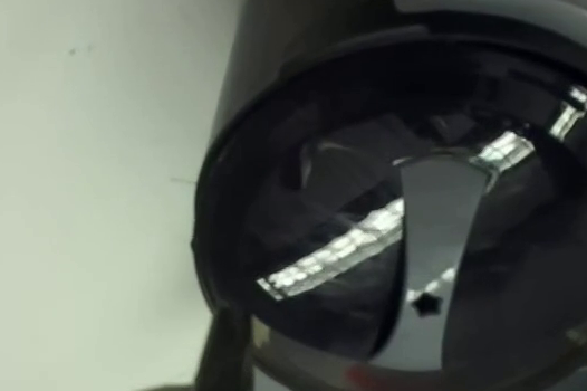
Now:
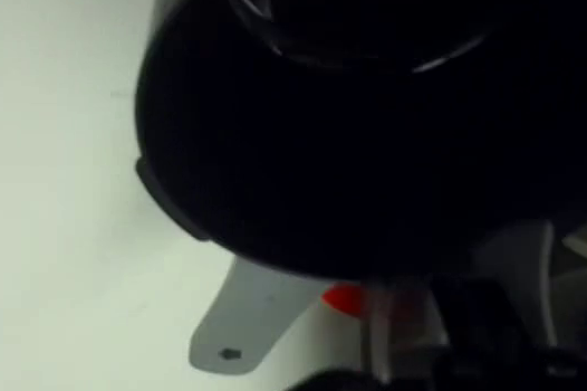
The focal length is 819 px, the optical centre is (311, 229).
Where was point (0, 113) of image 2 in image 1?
[71, 188]
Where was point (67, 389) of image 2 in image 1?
out of view
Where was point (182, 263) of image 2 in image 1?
hidden
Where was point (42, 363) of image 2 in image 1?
out of view
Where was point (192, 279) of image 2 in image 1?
hidden
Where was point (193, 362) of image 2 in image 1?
out of view
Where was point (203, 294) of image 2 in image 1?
hidden
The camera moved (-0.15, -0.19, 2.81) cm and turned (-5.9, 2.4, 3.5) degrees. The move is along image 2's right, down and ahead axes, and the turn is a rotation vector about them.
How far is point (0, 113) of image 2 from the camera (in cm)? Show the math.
Same point in image 1: (71, 188)
Lens distortion: small
Without the rotation = (71, 188) rotated by (5.9, -2.4, -3.5) degrees = (26, 118)
Disparity in x = 26 - 0 = 26 px
Pixels from centre = 26 - 311 = -285 px
Depth = (focal length * move right - pixels from centre * move ahead) / disparity = (819 * (-0.15) - (-285) * 2.81) / 26 = (-122.85 - (-800.85)) / 26 = 678 / 26 = 26.1 cm
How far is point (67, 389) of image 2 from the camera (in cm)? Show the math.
Same point in image 1: out of view, so can't triangulate
Estimated depth: about 38.1 cm
